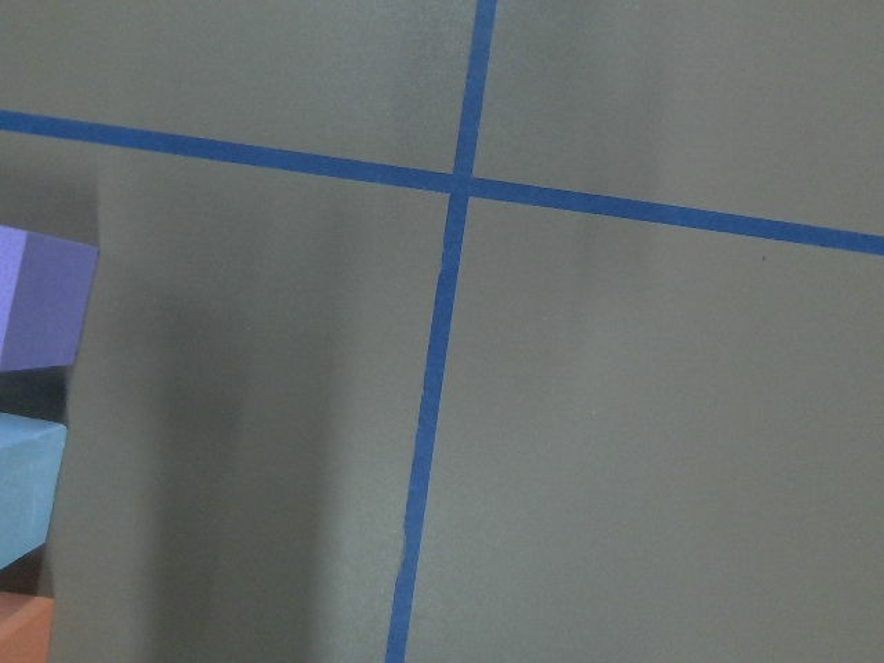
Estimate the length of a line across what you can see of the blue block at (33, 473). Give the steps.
Actual size: about 6.6 cm
Endpoints: (33, 419), (33, 551)
Size in the image = 551 - 419 = 132 px
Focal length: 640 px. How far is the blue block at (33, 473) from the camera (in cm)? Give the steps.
Depth = focal length * actual size / size in the image = 640 * 6.6 / 132 = 32.0 cm
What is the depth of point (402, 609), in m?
0.333
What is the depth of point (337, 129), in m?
0.327
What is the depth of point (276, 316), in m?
0.327
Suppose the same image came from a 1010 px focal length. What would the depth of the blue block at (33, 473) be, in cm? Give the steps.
Depth = focal length * actual size / size in the image = 1010 * 6.6 / 132 = 50.5 cm
